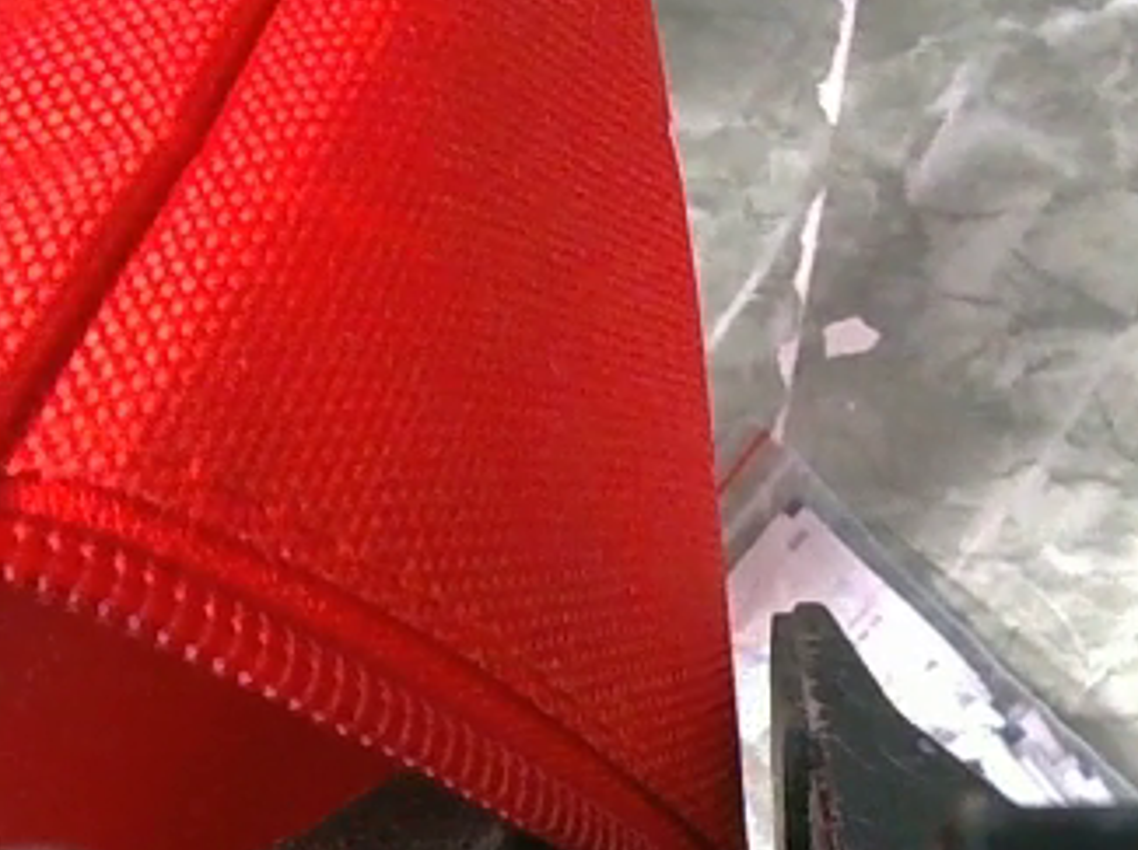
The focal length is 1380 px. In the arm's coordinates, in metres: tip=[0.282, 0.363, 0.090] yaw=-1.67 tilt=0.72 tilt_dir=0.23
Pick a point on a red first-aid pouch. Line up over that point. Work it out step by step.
Red first-aid pouch: pixel (187, 438)
Spot straight below the gripper: (883, 472)
Error right in the image ≈ -0.008 m
Error up in the image ≈ 0.032 m
Image right, in the arm's axes = (cos(yaw), sin(yaw)) = (cos(-1.67), sin(-1.67)) = (-0.099, -0.995)
Image up, in the arm's axes = (-sin(yaw), cos(yaw)) = (0.995, -0.099)
Move = error right × image right + error up × image up = -0.008 × (-0.099, -0.995) + 0.032 × (0.995, -0.099) = (0.033, 0.005) m
Goal = tip + move = (0.282, 0.363) + (0.033, 0.005) = (0.315, 0.368) m
Distance to move = √(0.033² + 0.005²) = 0.033 m
Lined up already (within 0.02 m)? 0.033 ≥ 0.02, so no
